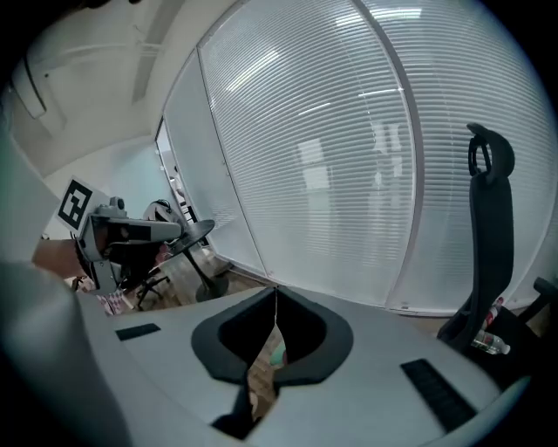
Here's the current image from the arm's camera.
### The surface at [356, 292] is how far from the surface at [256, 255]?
91.8 cm

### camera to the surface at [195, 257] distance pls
213.2 cm

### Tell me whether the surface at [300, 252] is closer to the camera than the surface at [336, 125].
no

